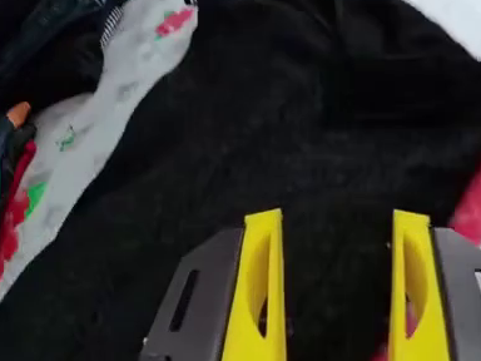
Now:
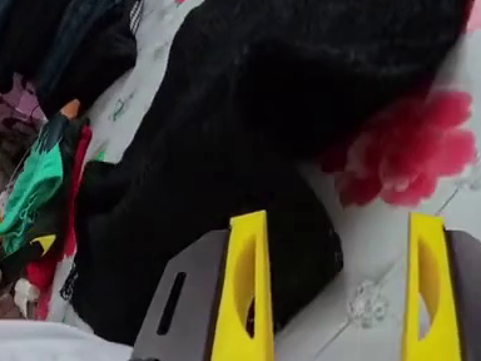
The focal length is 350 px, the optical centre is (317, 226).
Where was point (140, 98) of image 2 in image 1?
[96, 139]
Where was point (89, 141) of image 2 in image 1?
[30, 160]
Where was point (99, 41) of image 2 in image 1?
[65, 50]
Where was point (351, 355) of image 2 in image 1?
out of view
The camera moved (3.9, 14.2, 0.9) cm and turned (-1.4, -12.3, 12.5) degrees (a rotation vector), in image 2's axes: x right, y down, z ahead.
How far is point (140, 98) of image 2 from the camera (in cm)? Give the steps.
Same point in image 1: (96, 139)
Lens distortion: too large to triangulate
Estimated depth ≈ 54.6 cm
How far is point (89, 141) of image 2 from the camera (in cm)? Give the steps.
Same point in image 1: (30, 160)
Lens distortion: too large to triangulate
Estimated depth ≈ 63.6 cm
